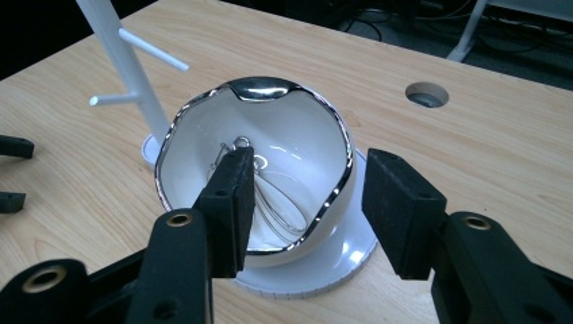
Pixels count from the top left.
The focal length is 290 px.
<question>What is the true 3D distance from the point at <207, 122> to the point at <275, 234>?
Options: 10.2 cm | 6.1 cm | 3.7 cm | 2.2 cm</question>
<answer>10.2 cm</answer>
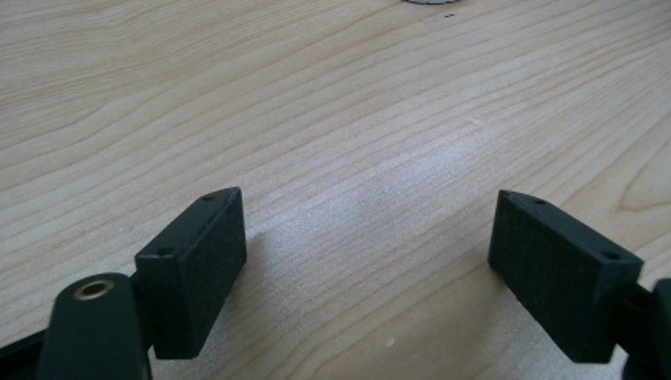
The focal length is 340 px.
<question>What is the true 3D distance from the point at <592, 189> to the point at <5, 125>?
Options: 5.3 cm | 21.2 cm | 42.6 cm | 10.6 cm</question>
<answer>21.2 cm</answer>
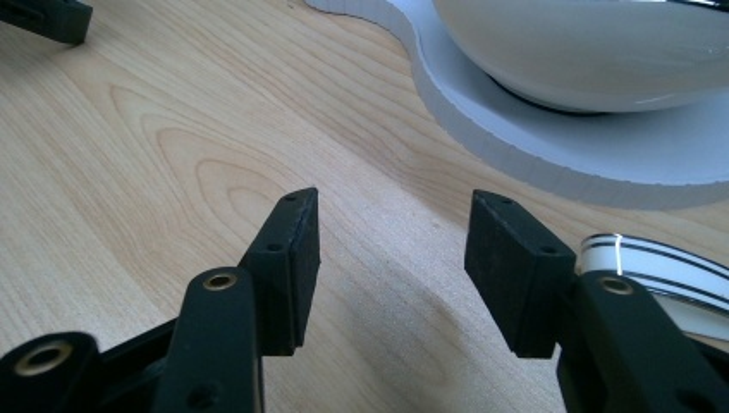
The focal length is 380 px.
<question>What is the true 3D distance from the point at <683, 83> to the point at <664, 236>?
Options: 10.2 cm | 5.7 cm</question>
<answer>5.7 cm</answer>
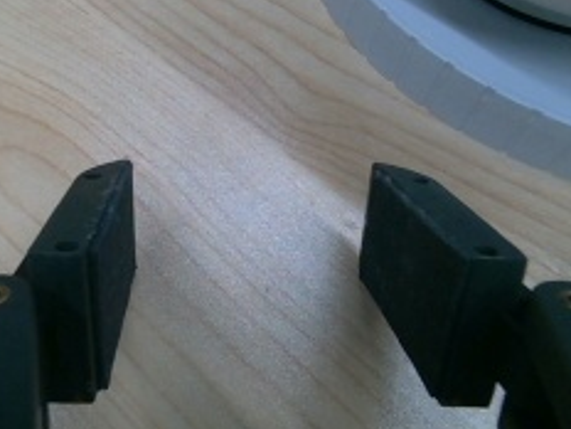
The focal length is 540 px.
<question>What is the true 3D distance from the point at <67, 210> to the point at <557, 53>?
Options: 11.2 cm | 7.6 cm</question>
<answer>11.2 cm</answer>
